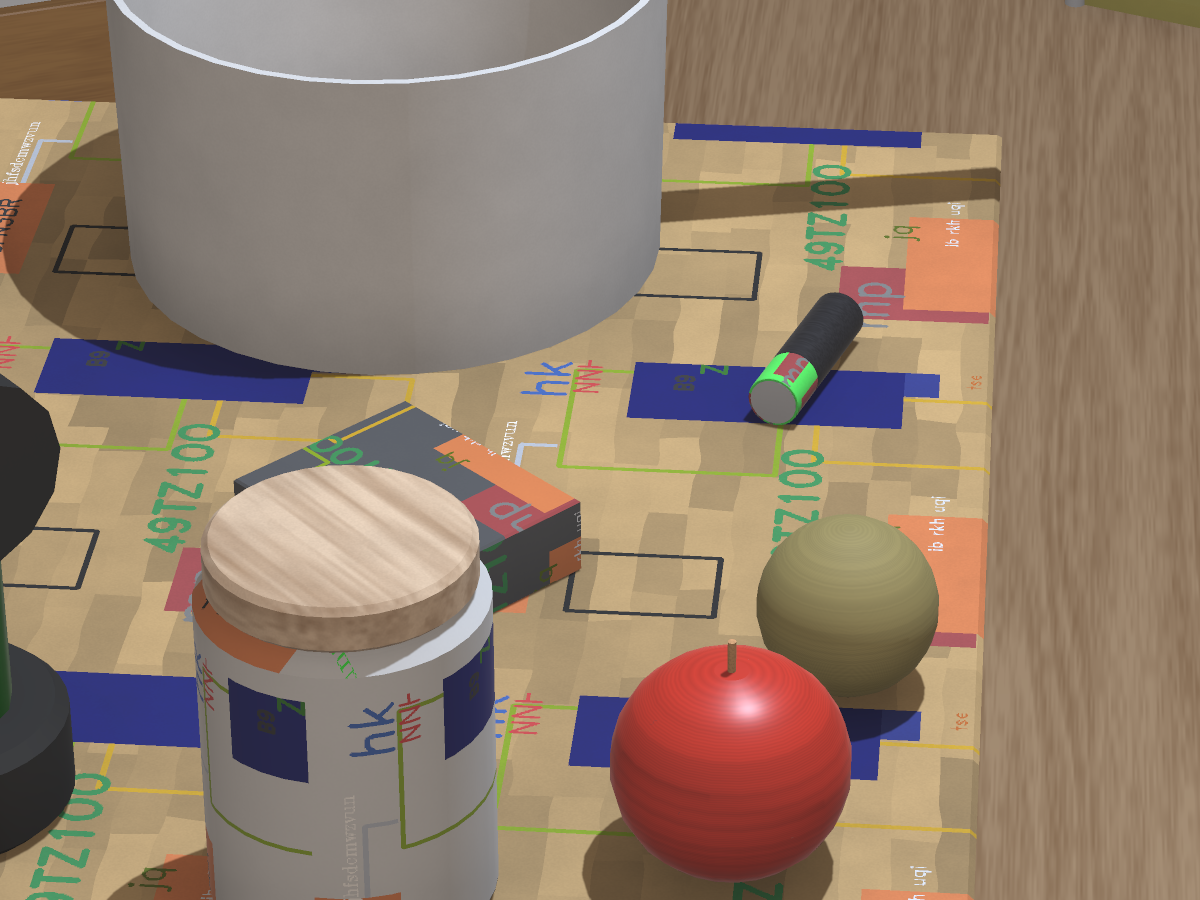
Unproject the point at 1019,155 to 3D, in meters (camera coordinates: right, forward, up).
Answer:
(0.281, 3.089, 0.198)

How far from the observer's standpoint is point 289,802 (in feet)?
4.23

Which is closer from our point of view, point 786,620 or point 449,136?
point 786,620

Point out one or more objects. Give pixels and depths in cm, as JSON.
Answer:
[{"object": "jar", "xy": [346, 691], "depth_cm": 126.6}]

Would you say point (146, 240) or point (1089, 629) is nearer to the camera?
point (146, 240)

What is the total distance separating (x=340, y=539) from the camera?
1288mm

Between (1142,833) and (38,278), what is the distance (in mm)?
948

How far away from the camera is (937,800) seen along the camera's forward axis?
1.39 meters

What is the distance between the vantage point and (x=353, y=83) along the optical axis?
1.55 meters

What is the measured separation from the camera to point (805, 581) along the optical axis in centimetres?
140.7

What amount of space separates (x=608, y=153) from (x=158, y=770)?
31.4 centimetres

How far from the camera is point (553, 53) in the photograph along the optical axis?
1564 millimetres

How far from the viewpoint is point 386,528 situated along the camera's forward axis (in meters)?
1.29

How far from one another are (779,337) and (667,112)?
152.9 cm

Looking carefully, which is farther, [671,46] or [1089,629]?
[671,46]

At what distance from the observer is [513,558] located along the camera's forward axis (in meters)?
1.48

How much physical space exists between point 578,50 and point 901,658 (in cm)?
27.3

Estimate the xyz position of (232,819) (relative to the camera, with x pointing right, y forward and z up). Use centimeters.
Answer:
(-10.4, 130.7, -10.5)
